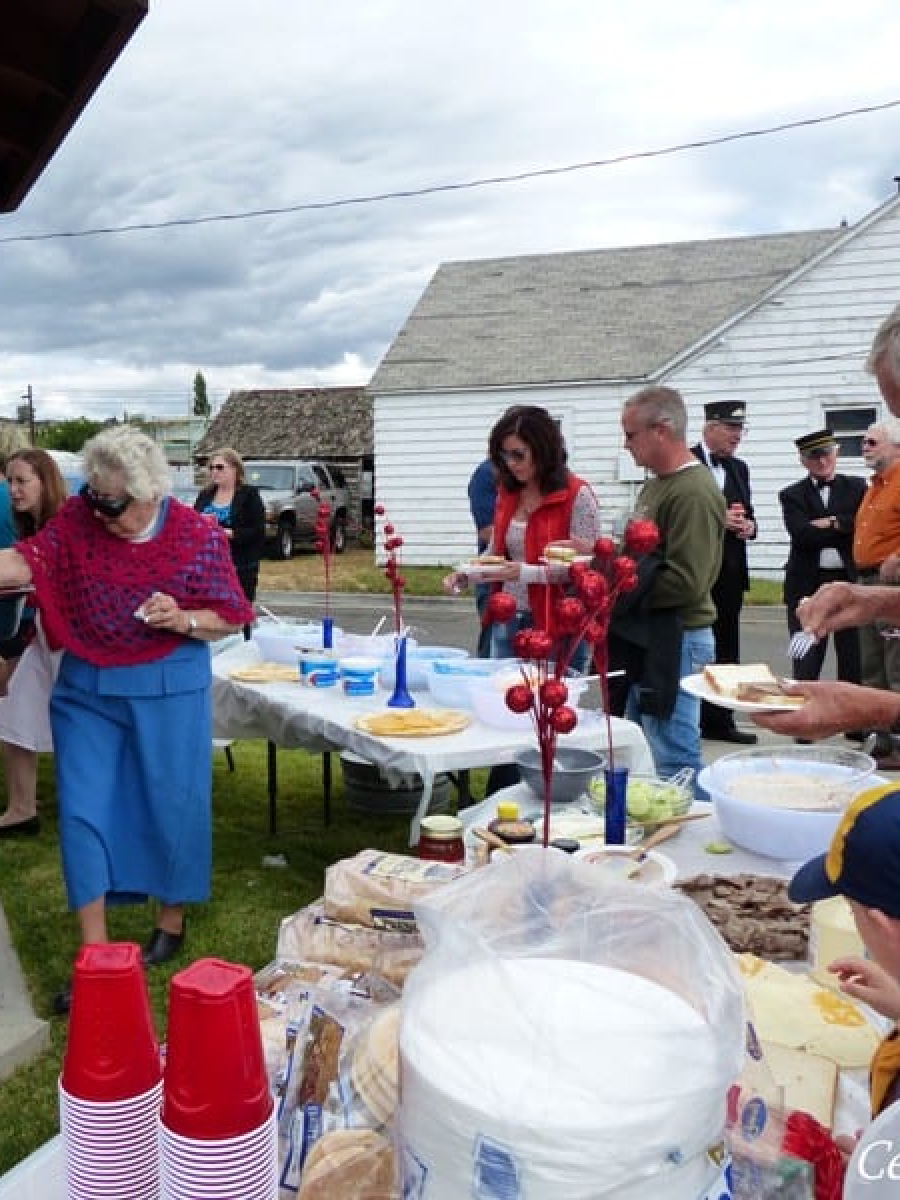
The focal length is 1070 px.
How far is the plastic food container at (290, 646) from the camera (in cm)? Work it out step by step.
Endpoints: (252, 640), (321, 644)
Actual size ≈ 33.9 cm
Size in the image = sqrt((321 - 252)^2 + (644 - 640)^2) = 69 px
Distance = focal length * actual size / size in the image = 1070 * 33.9 / 69 = 525.7 cm
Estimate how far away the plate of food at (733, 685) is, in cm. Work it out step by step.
Endpoints: (680, 684), (792, 682)
Actual size ≈ 26.1 cm
Size in the image = sqrt((792 - 680)^2 + (684 - 682)^2) = 112 px
Distance = focal length * actual size / size in the image = 1070 * 26.1 / 112 = 249.3 cm
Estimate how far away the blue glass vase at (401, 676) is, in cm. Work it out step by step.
Endpoints: (401, 635), (401, 709)
Actual size ≈ 28.3 cm
Size in the image = 709 - 635 = 74 px
Distance = focal length * actual size / size in the image = 1070 * 28.3 / 74 = 409.2 cm
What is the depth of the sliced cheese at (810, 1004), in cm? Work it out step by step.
Endpoints: (744, 987), (883, 1035)
Actual size ≈ 22.4 cm
Size in the image = sqrt((883 - 744)^2 + (1035 - 987)^2) = 147 px
Distance = focal length * actual size / size in the image = 1070 * 22.4 / 147 = 163.0 cm
